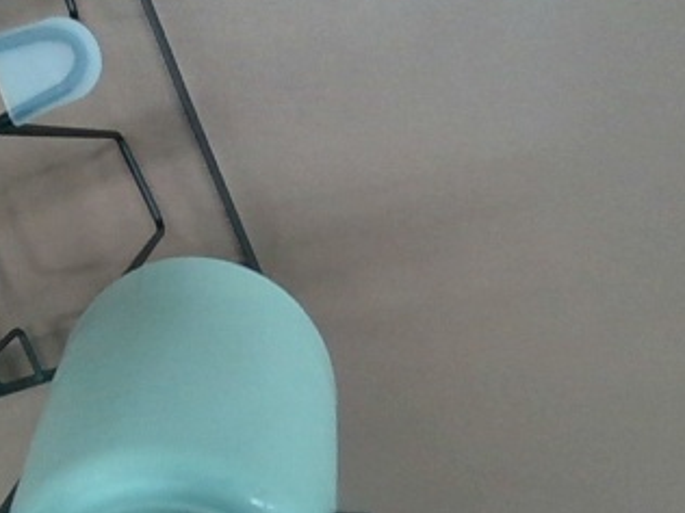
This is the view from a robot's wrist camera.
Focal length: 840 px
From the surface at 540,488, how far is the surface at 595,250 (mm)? About 108 millimetres apart.
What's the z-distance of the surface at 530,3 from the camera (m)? 0.328 metres or so.
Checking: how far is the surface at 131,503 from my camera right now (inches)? Looks like 4.9 inches.
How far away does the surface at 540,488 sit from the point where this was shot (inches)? Approximately 14.9 inches.
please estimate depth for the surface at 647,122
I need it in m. About 0.341 metres from the camera.
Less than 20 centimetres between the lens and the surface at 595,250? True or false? false
